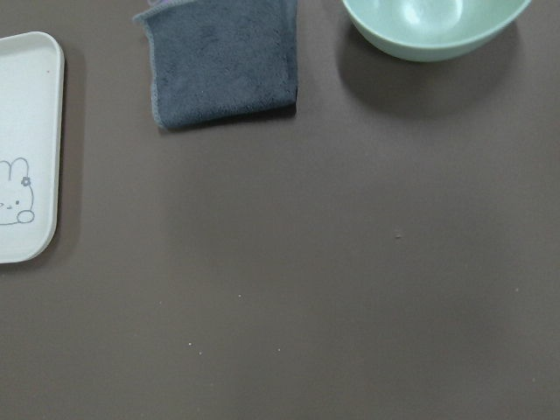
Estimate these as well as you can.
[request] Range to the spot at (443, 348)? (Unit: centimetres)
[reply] 25.2 cm
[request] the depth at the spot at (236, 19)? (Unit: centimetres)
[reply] 30.9 cm
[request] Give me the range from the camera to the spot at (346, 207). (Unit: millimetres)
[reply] 278 mm
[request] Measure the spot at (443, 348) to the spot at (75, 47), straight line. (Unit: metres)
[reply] 0.372 m
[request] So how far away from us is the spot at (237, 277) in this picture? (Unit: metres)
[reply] 0.288 m
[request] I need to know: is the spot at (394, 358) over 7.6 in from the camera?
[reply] Yes
